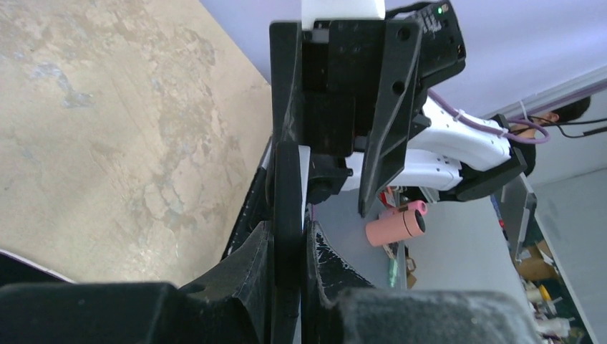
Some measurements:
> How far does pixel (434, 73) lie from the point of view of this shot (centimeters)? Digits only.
28.7
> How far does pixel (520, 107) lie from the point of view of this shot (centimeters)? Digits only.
64.9
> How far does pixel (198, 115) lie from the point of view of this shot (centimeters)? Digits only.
47.7
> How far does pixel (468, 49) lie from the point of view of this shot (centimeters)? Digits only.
59.7
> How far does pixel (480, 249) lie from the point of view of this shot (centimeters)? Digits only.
255.6
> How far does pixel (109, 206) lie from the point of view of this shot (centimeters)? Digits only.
32.5
